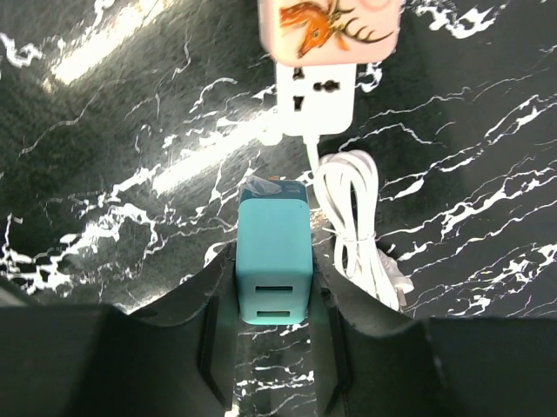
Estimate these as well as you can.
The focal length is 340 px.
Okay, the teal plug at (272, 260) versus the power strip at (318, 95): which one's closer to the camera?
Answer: The teal plug
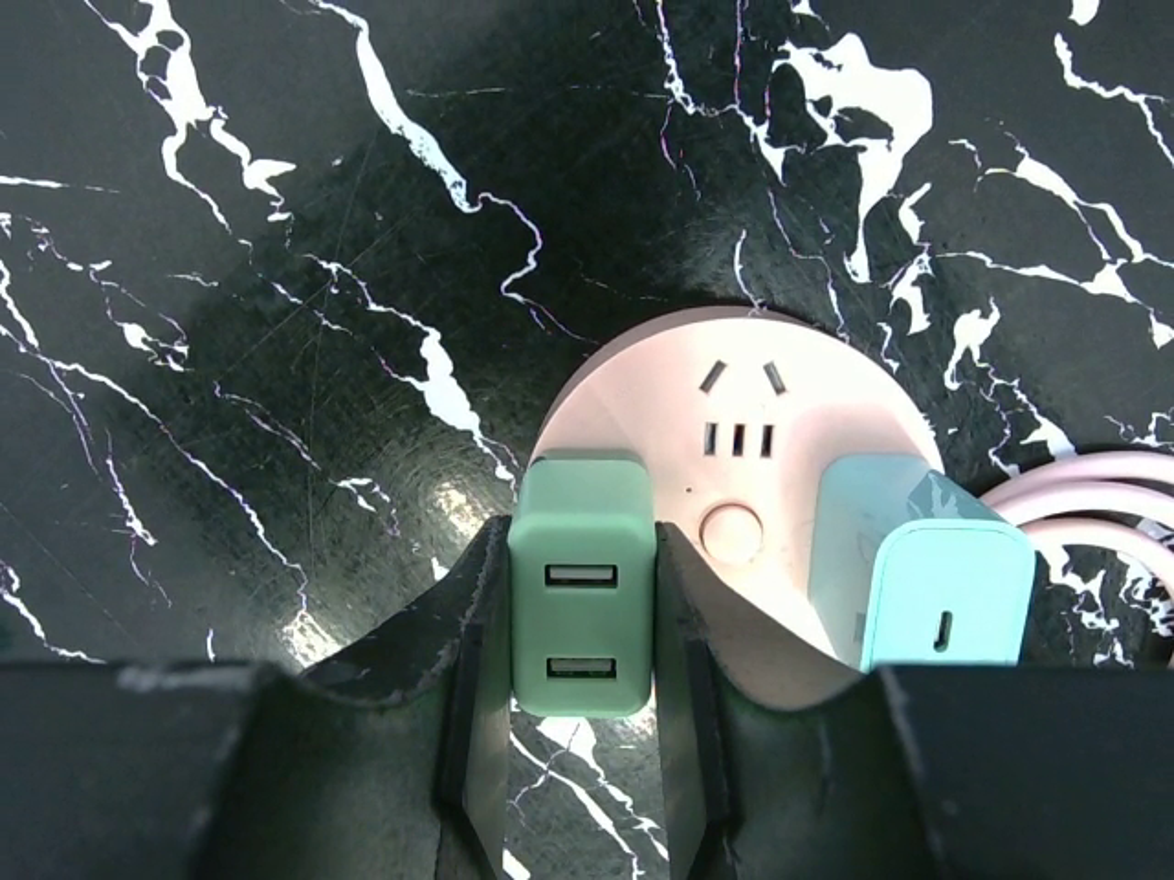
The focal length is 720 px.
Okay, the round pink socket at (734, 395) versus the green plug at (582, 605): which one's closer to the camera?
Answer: The green plug
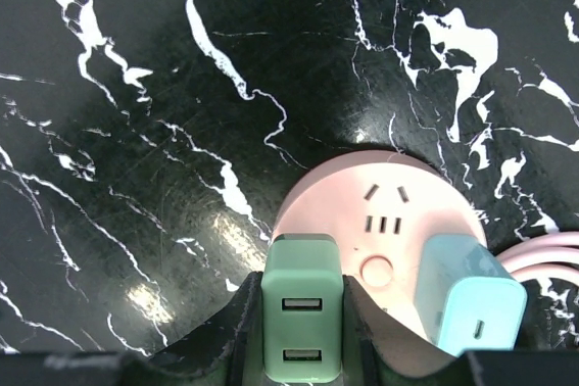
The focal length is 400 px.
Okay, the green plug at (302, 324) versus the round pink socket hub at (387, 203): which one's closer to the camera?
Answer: The green plug
